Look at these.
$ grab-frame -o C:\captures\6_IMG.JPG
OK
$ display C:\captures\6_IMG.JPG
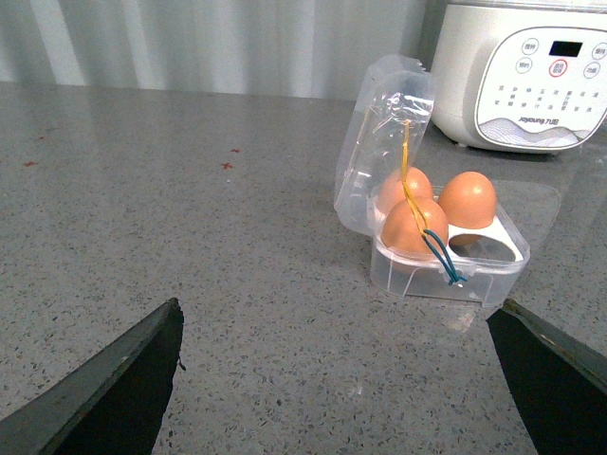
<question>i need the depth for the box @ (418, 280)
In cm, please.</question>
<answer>Approx. 24.2 cm.</answer>
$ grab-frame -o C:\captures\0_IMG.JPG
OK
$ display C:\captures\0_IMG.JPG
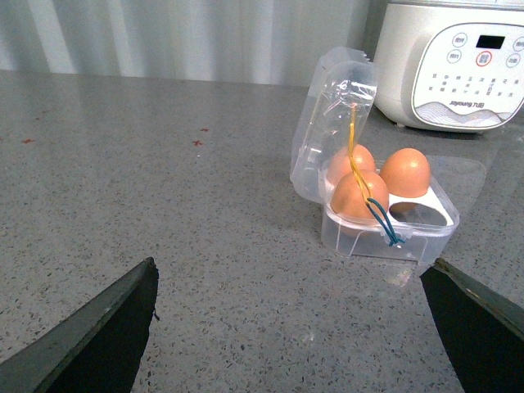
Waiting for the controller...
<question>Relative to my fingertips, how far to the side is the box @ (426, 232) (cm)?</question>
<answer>10.7 cm to the right.</answer>
